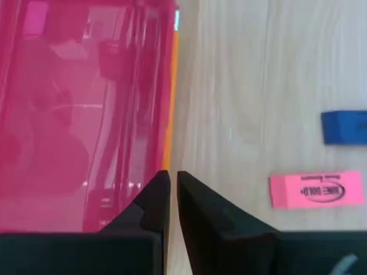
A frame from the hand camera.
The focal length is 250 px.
[request] Give me the width of the pink eraser near <318, 190>, please.
1: 2 cm 2: 1 cm
[reply] 1
[request] Can you estimate how long the pink eraser near <318, 190> is?
1: 9 cm 2: 5 cm
[reply] 2
[request] Between the blue eraser near <359, 125> and the orange pencil near <172, 100>, how far is it?
1: 11 cm 2: 17 cm 3: 41 cm 4: 27 cm
[reply] 1
